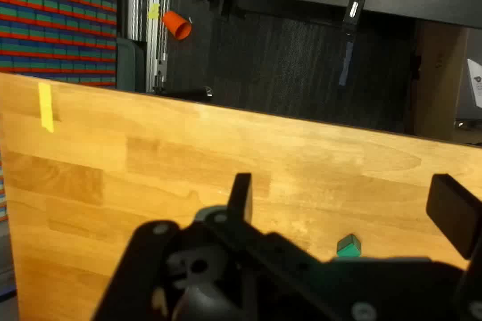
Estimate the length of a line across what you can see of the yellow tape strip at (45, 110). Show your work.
Real size: about 8.9 cm
Endpoints: (44, 83), (47, 131)
Apparent size = sqrt((47 - 44)^2 + (131 - 83)^2) = 48 px
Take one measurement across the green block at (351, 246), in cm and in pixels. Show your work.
Real size: about 3.9 cm
Endpoints: (337, 246), (361, 246)
Apparent size = 361 - 337 = 24 px
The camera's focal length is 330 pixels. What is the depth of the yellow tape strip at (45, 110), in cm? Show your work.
Distance from the camera = focal length * real size / apparent size = 330 * 8.9 / 48 = 61.2 cm
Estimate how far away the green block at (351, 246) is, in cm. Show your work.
Distance from the camera = focal length * real size / apparent size = 330 * 3.9 / 24 = 53.6 cm
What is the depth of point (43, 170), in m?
0.646
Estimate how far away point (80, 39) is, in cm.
109.7
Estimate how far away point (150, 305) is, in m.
0.077
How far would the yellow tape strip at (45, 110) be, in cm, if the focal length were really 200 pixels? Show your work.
Distance from the camera = focal length * real size / apparent size = 200 * 8.9 / 48 = 37.1 cm
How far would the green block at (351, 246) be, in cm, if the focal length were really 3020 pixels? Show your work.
Distance from the camera = focal length * real size / apparent size = 3020 * 3.9 / 24 = 490.8 cm
